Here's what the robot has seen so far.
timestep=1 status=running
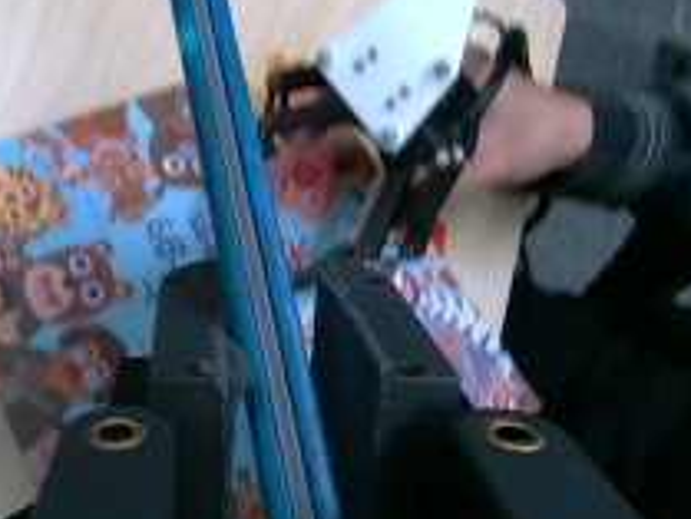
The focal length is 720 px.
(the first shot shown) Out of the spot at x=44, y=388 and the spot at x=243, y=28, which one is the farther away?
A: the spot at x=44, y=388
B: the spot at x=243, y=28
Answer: B: the spot at x=243, y=28
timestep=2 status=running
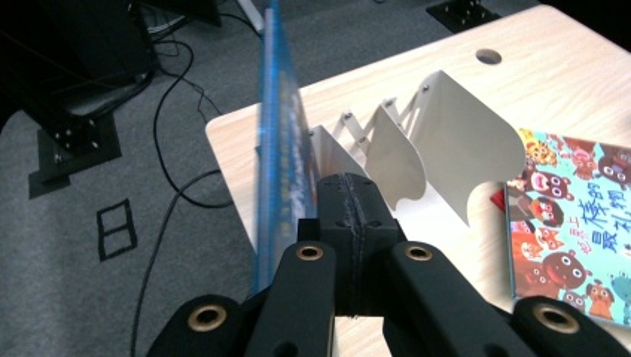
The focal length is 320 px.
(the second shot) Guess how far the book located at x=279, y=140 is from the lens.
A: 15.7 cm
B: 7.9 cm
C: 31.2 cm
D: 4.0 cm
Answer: A: 15.7 cm
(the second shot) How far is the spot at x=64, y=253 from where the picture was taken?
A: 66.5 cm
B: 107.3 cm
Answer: B: 107.3 cm
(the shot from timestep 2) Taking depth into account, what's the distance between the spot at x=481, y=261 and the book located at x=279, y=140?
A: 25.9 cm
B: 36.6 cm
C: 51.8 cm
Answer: B: 36.6 cm
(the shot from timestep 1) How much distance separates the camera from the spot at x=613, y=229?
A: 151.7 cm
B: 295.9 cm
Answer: A: 151.7 cm
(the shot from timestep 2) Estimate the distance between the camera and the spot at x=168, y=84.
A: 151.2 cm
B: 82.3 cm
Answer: A: 151.2 cm
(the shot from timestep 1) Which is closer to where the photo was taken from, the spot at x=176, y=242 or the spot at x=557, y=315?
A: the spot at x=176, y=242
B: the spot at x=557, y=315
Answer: A: the spot at x=176, y=242
